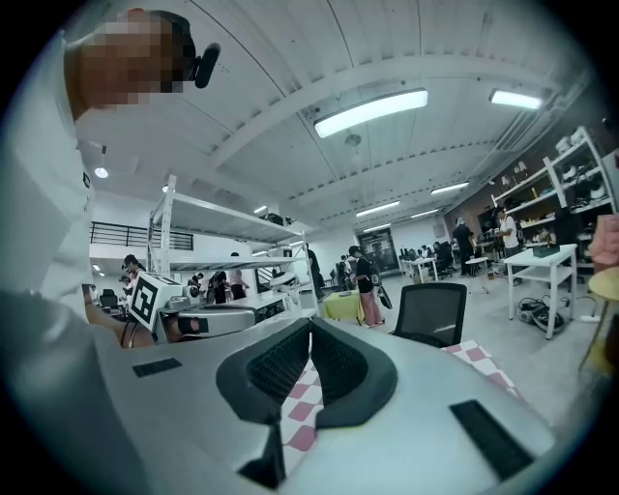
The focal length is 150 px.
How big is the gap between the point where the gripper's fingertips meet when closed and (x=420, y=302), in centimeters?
108.4

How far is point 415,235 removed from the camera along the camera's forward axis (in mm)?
4821

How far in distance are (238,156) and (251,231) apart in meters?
1.110

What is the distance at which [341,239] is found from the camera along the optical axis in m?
4.991

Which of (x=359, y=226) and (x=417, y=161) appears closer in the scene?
(x=417, y=161)

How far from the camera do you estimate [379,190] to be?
11.680 ft

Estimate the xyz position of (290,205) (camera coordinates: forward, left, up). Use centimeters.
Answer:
(340.4, 46.6, 99.5)

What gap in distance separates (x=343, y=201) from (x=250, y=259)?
10.739ft

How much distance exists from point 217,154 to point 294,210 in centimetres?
224.5

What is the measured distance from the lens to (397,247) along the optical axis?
5060mm

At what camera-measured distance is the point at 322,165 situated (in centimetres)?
232.9

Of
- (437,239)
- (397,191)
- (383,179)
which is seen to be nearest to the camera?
(383,179)

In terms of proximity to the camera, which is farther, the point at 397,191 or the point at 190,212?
the point at 397,191

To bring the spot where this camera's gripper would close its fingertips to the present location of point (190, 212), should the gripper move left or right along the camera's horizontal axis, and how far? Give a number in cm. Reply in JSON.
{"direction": "left", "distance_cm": 95.2}

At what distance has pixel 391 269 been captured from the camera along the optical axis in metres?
5.127

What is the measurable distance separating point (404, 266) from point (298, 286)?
500.3cm

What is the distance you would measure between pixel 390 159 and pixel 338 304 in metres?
2.828

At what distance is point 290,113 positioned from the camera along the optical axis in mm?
1111

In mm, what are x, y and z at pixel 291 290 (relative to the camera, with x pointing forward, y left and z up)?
(1770, 230, -543)

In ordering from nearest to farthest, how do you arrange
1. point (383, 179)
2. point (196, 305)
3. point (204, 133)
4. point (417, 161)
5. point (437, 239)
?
point (196, 305)
point (204, 133)
point (417, 161)
point (383, 179)
point (437, 239)

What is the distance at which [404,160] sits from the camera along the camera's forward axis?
2.335m

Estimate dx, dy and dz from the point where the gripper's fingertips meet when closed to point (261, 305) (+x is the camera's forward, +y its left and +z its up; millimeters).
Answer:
(1152, 440, -492)

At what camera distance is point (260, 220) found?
1.551 meters

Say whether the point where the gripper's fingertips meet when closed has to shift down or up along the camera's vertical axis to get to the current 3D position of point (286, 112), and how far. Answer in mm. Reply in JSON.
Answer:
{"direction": "up", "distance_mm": 1360}

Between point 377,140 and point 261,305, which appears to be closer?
point 261,305

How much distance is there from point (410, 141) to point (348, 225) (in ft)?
10.799

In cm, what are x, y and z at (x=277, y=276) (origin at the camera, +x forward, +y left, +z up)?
(187.7, 43.5, -39.6)
